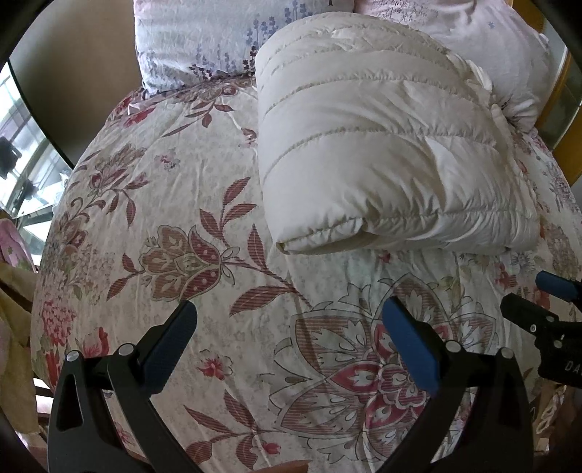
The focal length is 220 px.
Find the distance between the floral bedspread near <189, 226> and the camera. Round it.
About 18 cm
How far into the scene is the cream quilted puffer garment near <382, 153>, counting from the camera? Round it.
About 9 cm
Which one is less deep in the scene, the surface at <217, 373> or the surface at <474, 271>?
The surface at <217, 373>
